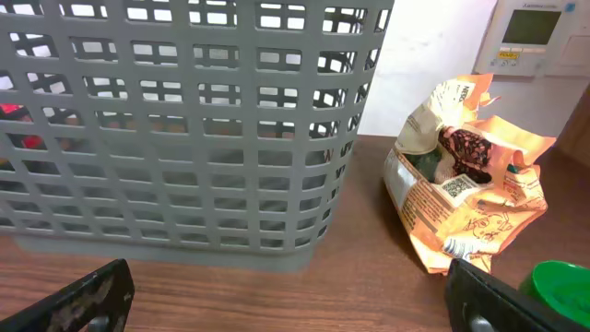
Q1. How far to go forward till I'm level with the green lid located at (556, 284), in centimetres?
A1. Ignoring sideways offset, the green lid located at (556, 284) is ahead of the fingertips along the gripper's axis by 8.6 centimetres.

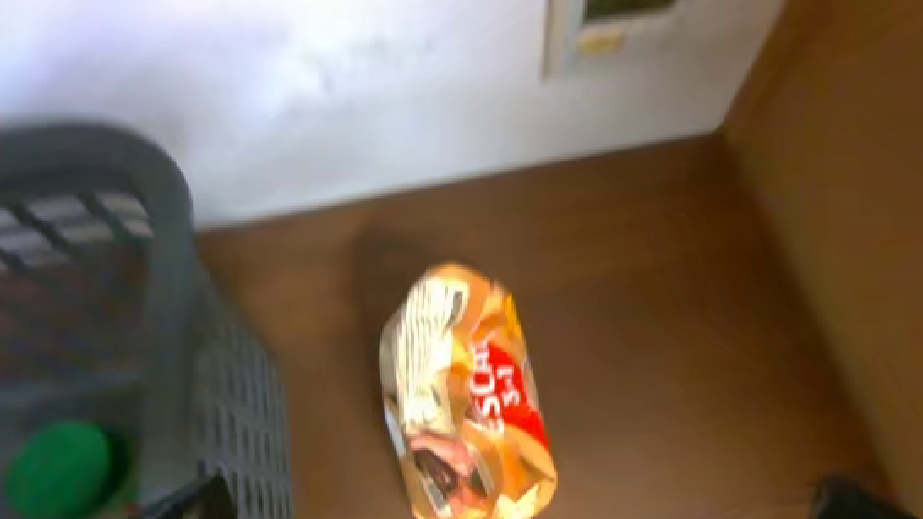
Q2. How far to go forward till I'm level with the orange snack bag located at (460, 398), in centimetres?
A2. Ignoring sideways offset, the orange snack bag located at (460, 398) is ahead of the fingertips along the gripper's axis by 25.0 centimetres.

